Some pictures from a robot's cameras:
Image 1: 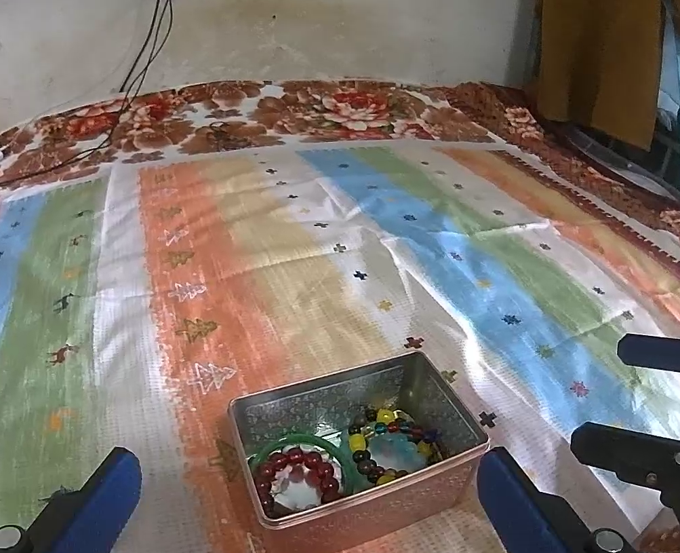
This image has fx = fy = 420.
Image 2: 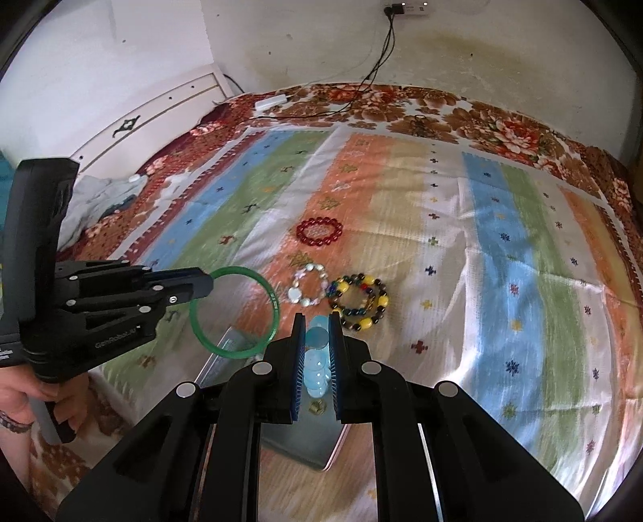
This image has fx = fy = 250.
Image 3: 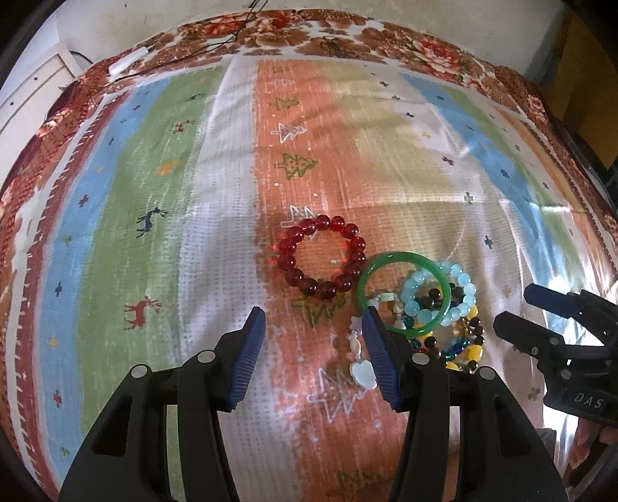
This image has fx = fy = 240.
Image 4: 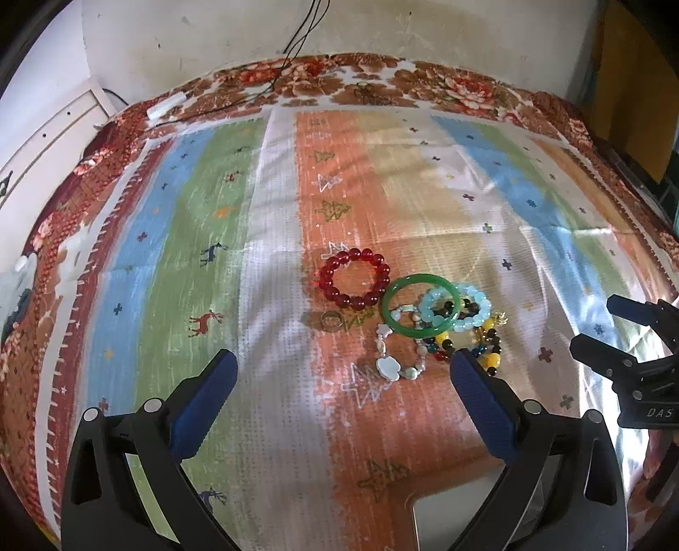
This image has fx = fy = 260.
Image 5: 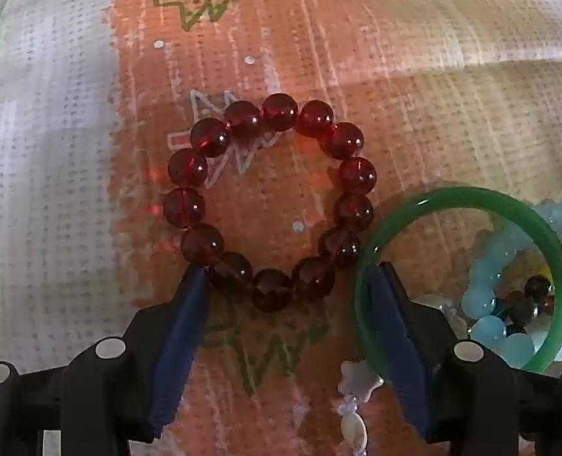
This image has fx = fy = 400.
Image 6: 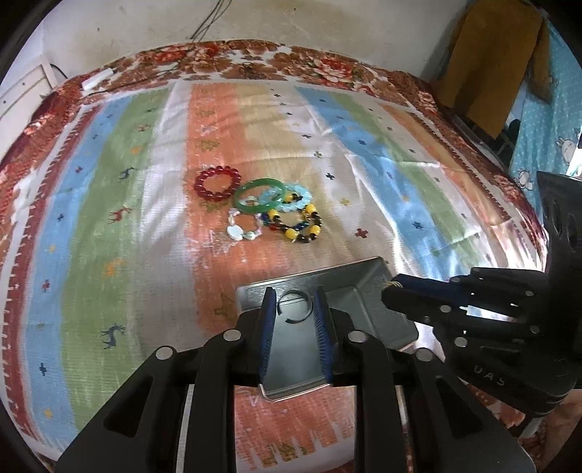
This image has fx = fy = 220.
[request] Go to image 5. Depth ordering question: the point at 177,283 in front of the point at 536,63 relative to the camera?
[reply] Yes.
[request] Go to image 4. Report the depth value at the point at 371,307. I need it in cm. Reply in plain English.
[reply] The estimated depth of the point at 371,307 from the camera is 24.0 cm.
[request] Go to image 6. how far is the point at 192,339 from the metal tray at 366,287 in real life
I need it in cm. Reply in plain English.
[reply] The distance from the metal tray at 366,287 to the point at 192,339 is 18.6 cm.
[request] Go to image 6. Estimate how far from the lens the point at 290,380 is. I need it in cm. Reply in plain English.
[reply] The scene depth at the point at 290,380 is 18.4 cm.
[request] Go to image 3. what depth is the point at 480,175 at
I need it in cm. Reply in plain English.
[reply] The distance from the camera to the point at 480,175 is 25.0 cm.
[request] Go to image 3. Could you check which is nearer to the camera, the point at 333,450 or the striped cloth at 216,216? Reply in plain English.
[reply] Between the point at 333,450 and the striped cloth at 216,216, the one more in the foreground is the point at 333,450.
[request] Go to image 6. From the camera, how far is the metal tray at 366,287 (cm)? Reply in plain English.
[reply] The metal tray at 366,287 lies at roughly 22.7 cm from the camera.
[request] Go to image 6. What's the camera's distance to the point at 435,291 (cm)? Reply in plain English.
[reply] The camera sees the point at 435,291 at a depth of 12.3 cm.
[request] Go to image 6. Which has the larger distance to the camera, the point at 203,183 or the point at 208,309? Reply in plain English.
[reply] Of the point at 203,183 and the point at 208,309, the camera is farther from the point at 203,183.
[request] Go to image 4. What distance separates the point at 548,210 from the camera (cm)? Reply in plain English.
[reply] Measured from the camera, the point at 548,210 is 33.1 cm away.
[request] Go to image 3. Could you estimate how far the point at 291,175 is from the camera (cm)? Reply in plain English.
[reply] The distance between the camera and the point at 291,175 comes out to 21.9 cm.
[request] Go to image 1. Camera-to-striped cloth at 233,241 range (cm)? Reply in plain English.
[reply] The striped cloth at 233,241 is at a depth of 52.0 cm.
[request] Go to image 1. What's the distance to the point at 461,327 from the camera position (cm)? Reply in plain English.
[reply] From where the picture was taken, the point at 461,327 is about 40.4 cm away.
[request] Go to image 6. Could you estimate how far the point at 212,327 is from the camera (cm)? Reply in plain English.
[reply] As far as I can tell, the point at 212,327 is 19.8 cm from the camera.
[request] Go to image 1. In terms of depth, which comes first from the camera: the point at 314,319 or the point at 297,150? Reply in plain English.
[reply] Comparing the point at 314,319 and the point at 297,150, the smaller distance from the camera belongs to the point at 314,319.
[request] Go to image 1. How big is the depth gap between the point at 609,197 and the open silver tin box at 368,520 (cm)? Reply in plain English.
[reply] Along the optical axis, the point at 609,197 is offset behind the open silver tin box at 368,520 by 66.6 cm.
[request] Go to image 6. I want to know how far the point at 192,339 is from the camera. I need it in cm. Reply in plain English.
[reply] The depth of the point at 192,339 is 18.5 cm.
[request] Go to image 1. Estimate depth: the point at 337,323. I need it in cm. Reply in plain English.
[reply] The point at 337,323 has a depth from the camera of 40.9 cm.
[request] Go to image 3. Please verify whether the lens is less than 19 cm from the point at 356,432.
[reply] Yes.
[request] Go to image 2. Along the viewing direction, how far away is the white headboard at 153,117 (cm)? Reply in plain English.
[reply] The range from the camera to the white headboard at 153,117 is 73.2 cm.
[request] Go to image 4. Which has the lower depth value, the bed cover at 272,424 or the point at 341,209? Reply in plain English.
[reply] Measured from the camera, the closer of the bed cover at 272,424 and the point at 341,209 is the bed cover at 272,424.
